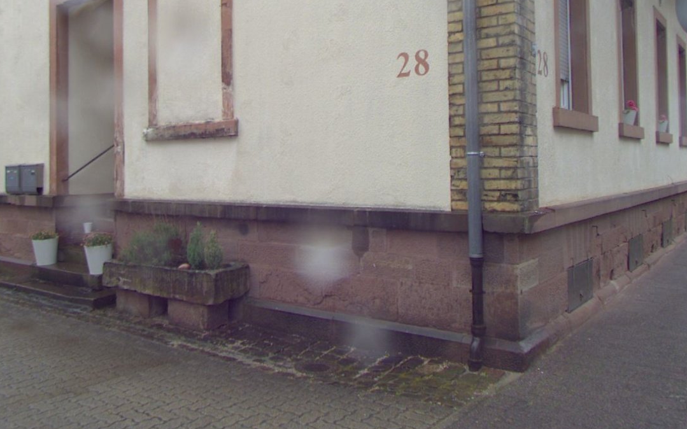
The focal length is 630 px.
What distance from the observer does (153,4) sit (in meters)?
7.00

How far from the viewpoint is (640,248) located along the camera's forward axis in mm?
8692

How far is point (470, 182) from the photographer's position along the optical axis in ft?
16.7

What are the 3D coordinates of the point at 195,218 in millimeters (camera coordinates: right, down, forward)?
(-1609, 43, 6774)

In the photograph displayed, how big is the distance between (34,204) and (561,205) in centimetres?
681

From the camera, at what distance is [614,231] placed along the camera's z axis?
24.7 ft

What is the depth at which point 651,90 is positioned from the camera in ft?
32.5

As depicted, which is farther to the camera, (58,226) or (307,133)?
(58,226)

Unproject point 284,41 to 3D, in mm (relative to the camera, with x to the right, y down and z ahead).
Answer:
(-575, -1619, 6035)

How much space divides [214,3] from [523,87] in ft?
11.0

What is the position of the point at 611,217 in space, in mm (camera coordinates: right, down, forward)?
(2833, 6, 7376)

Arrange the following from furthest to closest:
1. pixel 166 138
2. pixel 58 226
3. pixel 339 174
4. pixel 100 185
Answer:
pixel 100 185 → pixel 58 226 → pixel 166 138 → pixel 339 174

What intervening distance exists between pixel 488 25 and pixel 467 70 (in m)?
0.35

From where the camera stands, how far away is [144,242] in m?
6.45

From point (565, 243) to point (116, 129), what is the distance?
5.06 m

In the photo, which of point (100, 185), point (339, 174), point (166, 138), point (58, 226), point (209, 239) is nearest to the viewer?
point (339, 174)

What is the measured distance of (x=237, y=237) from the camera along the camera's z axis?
21.2 ft

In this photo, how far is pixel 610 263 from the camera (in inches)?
293

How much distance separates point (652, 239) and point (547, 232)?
15.7ft

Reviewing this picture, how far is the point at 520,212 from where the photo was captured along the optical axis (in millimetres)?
4881

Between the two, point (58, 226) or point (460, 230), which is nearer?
point (460, 230)

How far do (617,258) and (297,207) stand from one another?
387 cm
